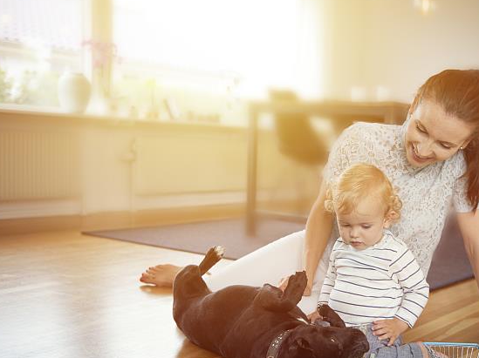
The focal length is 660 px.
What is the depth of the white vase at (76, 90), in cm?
428.5
